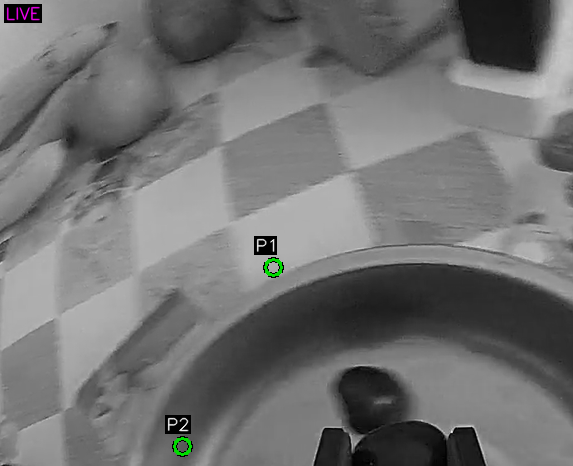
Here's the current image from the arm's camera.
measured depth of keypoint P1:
244 mm
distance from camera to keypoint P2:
200 mm
